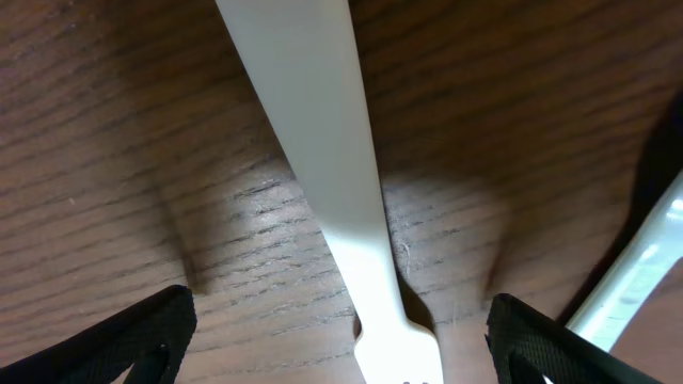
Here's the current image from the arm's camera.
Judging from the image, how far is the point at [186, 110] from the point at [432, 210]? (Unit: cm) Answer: I'd say 6.2 cm.
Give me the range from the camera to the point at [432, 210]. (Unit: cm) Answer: 8.6 cm from the camera.
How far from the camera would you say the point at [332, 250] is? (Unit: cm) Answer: 8.8 cm or so.
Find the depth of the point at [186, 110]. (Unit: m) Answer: About 0.075 m from the camera.
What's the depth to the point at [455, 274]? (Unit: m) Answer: Estimated at 0.096 m.
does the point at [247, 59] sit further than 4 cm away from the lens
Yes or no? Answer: Yes.
